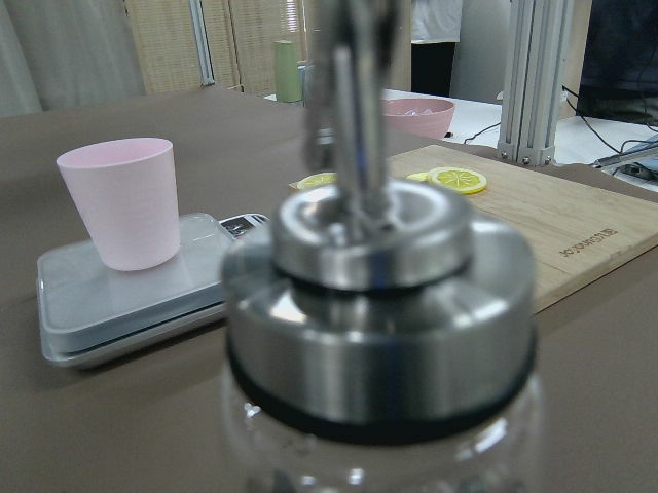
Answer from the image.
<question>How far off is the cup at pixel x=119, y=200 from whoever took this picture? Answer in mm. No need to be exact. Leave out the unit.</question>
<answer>313</answer>
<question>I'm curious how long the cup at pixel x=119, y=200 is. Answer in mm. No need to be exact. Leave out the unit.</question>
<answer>102</answer>
